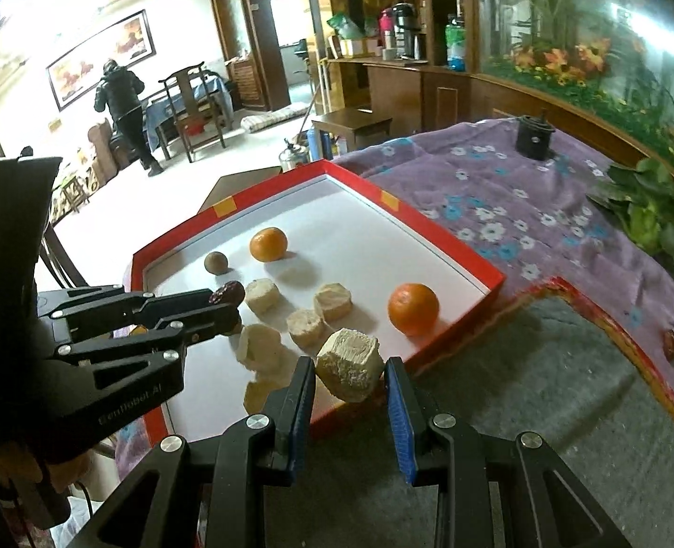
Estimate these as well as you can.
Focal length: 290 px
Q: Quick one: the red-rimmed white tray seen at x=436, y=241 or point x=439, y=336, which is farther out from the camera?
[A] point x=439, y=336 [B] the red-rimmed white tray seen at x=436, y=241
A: [B] the red-rimmed white tray seen at x=436, y=241
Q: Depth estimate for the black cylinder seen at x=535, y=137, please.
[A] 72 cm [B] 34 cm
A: [B] 34 cm
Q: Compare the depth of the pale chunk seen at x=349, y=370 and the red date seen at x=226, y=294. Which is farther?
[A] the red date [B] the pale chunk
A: [A] the red date
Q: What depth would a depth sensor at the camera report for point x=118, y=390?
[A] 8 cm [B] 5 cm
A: [A] 8 cm
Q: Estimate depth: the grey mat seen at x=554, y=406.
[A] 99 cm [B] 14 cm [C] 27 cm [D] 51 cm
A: [B] 14 cm
